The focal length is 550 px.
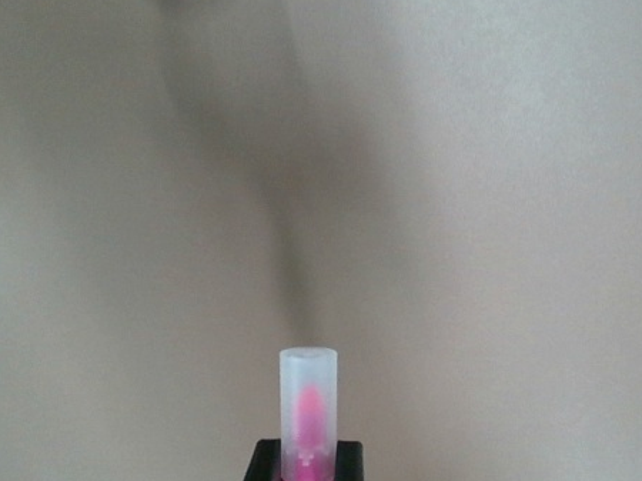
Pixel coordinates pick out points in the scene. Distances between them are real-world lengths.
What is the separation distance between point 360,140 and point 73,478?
1.379ft

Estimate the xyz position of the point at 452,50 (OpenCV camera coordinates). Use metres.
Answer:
(0.081, -0.117, 0.342)

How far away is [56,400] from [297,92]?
347mm

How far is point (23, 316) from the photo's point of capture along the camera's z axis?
1.526 ft

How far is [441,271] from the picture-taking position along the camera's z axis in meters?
0.391

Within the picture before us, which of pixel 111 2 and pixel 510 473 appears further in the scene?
pixel 510 473

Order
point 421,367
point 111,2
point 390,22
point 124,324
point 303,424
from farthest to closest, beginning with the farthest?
point 124,324, point 421,367, point 111,2, point 390,22, point 303,424

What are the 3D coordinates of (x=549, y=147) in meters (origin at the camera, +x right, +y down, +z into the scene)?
(0.147, -0.059, 0.350)

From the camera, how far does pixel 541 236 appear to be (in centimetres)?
37.0

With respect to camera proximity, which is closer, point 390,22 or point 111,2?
point 390,22

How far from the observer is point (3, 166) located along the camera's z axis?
422mm

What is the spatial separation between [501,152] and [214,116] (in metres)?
0.192

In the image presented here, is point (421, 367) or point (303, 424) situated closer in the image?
point (303, 424)

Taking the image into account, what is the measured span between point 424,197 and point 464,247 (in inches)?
1.79

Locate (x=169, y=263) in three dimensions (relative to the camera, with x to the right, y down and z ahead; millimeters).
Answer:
(-115, 18, 425)

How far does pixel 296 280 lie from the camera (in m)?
0.412

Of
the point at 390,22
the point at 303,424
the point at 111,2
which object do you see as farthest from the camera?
the point at 111,2

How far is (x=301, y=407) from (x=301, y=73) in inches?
10.43

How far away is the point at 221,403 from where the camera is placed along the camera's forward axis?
1.515 feet

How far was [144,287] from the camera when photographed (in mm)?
436

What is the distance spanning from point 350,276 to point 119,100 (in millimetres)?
202

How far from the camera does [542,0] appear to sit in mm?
324

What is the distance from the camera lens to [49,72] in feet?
1.281
